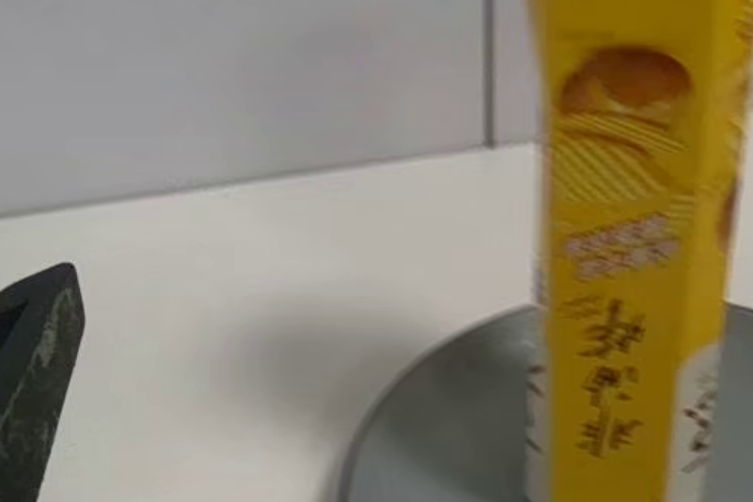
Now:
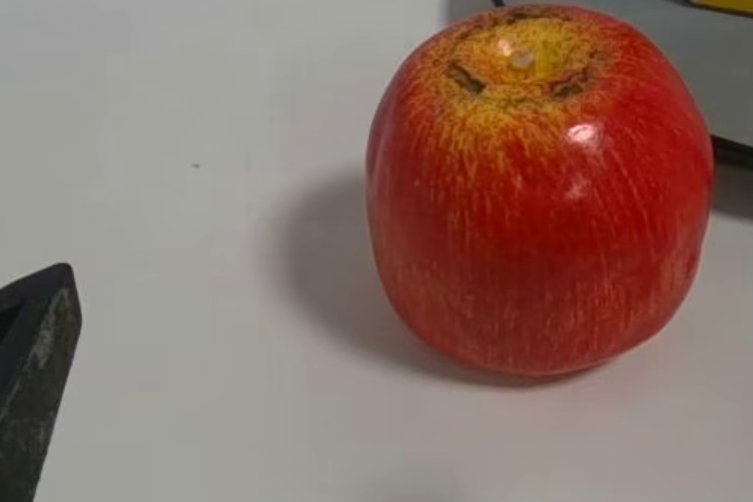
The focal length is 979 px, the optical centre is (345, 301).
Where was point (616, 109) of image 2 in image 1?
out of view
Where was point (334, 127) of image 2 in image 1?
out of view
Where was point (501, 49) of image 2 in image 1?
out of view
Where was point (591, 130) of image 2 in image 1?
out of view
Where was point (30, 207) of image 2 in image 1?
out of view
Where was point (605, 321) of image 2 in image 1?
out of view
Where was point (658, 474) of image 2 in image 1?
out of view
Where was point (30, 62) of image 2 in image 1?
out of view
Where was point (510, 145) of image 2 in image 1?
out of view
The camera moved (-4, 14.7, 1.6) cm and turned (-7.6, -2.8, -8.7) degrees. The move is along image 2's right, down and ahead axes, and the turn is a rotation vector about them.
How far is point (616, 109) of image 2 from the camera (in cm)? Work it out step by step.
Same point in image 1: out of view, so can't triangulate
Estimated depth: about 19.1 cm
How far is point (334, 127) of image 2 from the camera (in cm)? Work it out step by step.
Same point in image 1: out of view, so can't triangulate
Estimated depth: about 30.1 cm
